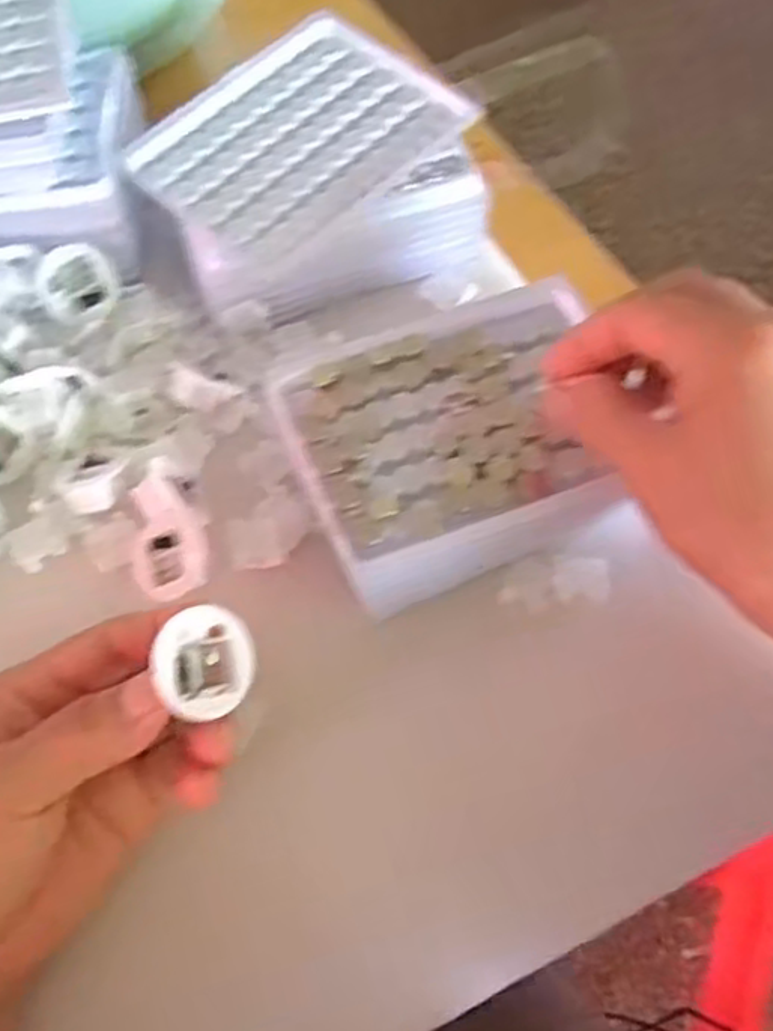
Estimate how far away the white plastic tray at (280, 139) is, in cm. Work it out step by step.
Edge pixels: (204, 284), (458, 92)
Physical span ≈ 13.6 cm
Span in the image = √((458 − 204)² + (284 − 92)²) = 318 px
Focal length ≈ 930 px
Depth = focal length × physical span ÷ span in the image = 930 × 13.6 ÷ 318 = 39.8 cm
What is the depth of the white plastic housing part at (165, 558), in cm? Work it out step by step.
Edge pixels: (170, 523), (170, 603)
Physical span ≈ 3.1 cm
Span in the image = 603 − 523 = 80 px
Depth = focal length × physical span ÷ span in the image = 930 × 3.1 ÷ 80 = 36.0 cm
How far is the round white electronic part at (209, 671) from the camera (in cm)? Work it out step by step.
Edge pixels: (203, 604), (203, 724)
Physical span ≈ 3.6 cm
Span in the image = 724 − 604 = 120 px
Depth = focal length × physical span ÷ span in the image = 930 × 3.6 ÷ 120 = 27.9 cm
